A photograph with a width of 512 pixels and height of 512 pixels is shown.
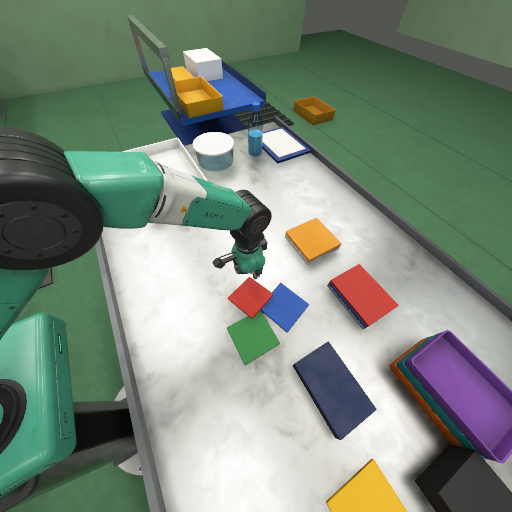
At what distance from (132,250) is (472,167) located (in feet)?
11.731

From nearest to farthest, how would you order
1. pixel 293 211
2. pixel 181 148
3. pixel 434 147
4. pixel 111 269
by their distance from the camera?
pixel 111 269 < pixel 293 211 < pixel 181 148 < pixel 434 147

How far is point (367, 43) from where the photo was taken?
515.0cm

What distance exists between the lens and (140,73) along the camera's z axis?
3.727 m

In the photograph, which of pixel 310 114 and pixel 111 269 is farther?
pixel 310 114

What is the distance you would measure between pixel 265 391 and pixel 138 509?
111.3 cm

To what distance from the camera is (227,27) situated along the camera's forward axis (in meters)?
3.848

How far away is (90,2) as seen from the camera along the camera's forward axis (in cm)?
295.1

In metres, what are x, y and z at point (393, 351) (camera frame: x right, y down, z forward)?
(0.376, 0.261, 0.592)

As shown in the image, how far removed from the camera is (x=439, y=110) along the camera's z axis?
3.300 m

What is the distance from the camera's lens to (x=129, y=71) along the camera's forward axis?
3.641 m

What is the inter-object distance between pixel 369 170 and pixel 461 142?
1521 millimetres

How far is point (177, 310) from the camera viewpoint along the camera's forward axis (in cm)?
64.2

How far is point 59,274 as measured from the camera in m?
1.651

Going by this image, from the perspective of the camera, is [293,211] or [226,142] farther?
[226,142]

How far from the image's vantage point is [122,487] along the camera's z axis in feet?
3.409

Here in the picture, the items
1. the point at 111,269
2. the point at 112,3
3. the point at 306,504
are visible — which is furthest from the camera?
the point at 112,3

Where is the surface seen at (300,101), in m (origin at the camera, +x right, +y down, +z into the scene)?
(0.640, -2.223, 3.119)

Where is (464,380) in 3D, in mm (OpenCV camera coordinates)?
(478, 285, 496)

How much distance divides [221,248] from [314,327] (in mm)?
399

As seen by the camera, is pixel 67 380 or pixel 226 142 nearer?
pixel 67 380

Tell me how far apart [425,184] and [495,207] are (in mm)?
653

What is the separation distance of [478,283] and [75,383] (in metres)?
1.964
